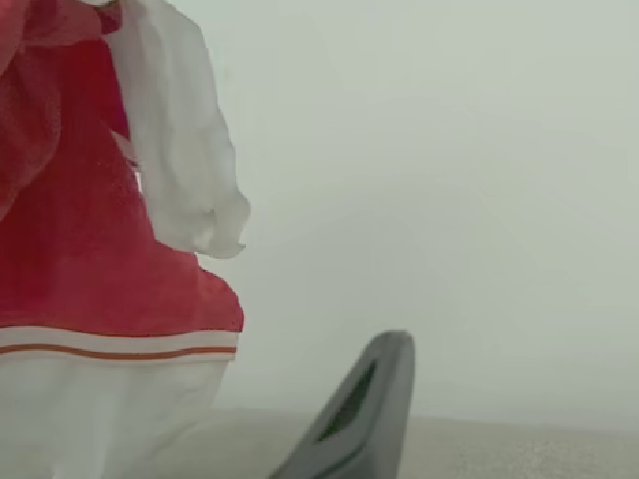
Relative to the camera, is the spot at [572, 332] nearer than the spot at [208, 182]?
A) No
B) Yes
A
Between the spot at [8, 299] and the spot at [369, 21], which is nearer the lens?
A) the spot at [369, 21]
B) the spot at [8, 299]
B
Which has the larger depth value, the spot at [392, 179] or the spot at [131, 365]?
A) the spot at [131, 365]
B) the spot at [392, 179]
B
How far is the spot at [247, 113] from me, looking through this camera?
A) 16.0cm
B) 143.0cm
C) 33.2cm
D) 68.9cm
D
